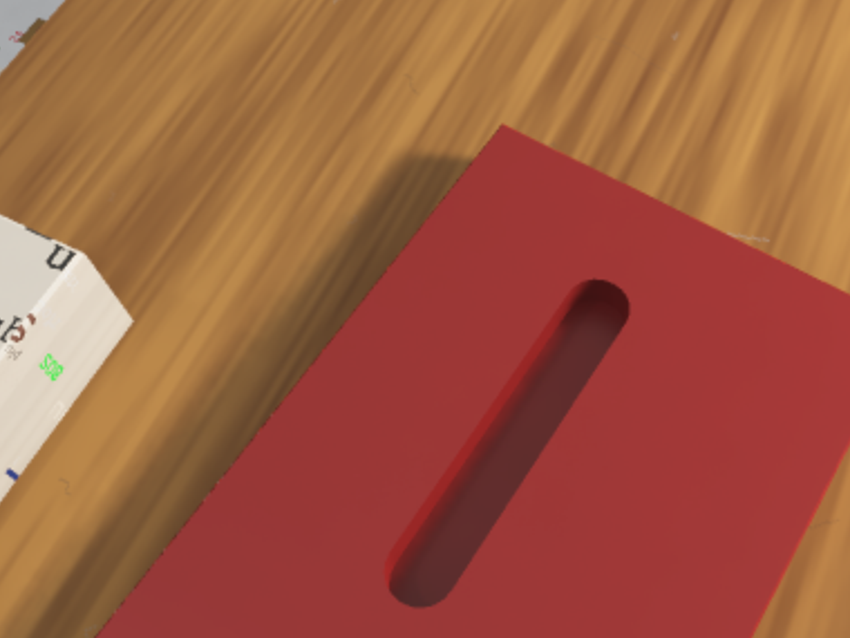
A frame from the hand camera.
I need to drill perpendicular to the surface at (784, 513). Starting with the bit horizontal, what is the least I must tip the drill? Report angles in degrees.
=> 90
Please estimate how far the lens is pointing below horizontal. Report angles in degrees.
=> 62
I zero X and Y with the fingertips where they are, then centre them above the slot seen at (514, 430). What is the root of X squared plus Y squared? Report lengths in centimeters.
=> 6.0
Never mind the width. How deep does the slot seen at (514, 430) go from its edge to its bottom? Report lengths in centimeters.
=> 0.8
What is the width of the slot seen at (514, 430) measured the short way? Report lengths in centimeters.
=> 1.2
